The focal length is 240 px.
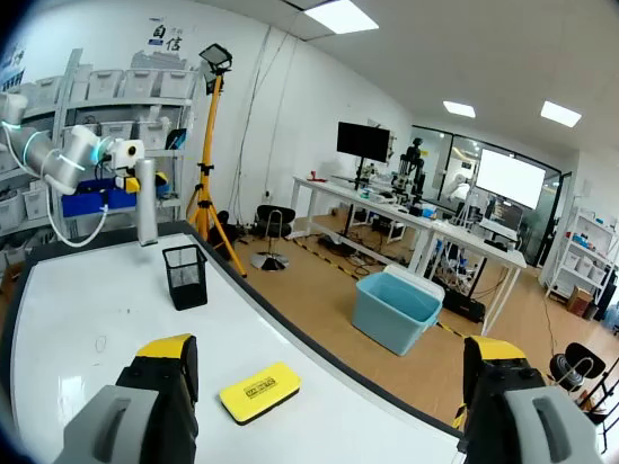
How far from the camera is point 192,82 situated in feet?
4.774

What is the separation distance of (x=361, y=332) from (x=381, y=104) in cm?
434.1

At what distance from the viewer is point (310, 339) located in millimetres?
403

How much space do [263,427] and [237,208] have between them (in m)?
2.789

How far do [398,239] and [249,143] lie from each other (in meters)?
2.639

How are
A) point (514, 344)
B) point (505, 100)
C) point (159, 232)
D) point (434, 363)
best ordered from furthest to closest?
point (505, 100), point (514, 344), point (434, 363), point (159, 232)

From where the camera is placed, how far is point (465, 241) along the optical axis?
1.377m

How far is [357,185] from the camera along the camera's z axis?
2.620 meters

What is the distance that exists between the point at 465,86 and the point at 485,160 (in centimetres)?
206.0

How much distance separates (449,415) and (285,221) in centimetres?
178.4

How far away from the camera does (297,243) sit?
2.775m

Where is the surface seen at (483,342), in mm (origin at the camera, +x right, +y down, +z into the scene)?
(68, 44, 68)

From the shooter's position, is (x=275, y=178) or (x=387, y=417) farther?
(x=275, y=178)

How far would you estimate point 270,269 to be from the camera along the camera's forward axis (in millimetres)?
2141

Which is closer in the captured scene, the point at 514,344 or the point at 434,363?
the point at 434,363

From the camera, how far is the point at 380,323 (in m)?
1.360

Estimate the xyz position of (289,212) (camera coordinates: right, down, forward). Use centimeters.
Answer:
(-16.1, -15.6, 187.6)

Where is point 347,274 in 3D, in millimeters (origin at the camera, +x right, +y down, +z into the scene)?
(370, 412, 2270)

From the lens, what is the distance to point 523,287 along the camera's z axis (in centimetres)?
237.5

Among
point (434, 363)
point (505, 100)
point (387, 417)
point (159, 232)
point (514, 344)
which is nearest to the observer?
point (387, 417)

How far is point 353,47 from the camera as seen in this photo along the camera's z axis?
2.516 meters

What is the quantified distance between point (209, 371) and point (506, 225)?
220.9cm

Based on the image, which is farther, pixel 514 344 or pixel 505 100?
pixel 505 100
